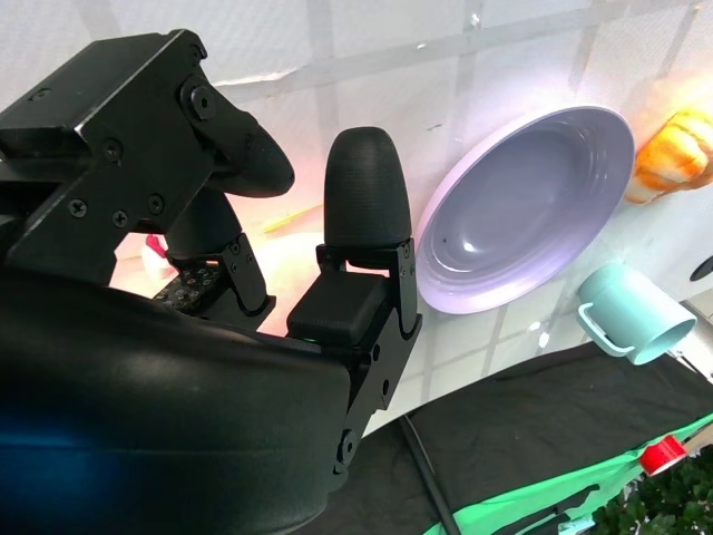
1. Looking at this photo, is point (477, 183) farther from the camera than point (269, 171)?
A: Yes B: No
A
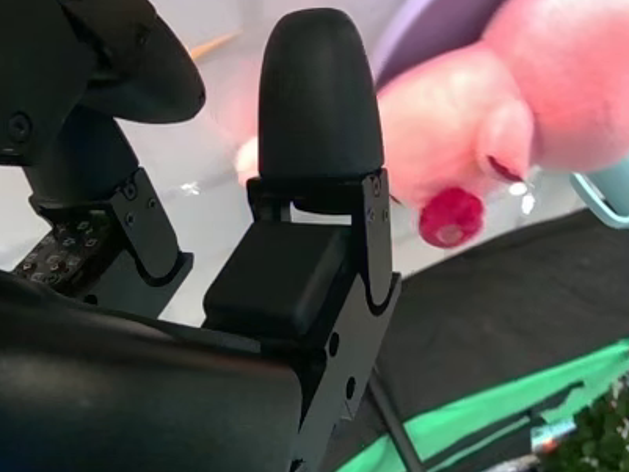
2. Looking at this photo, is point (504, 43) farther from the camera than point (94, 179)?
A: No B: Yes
B
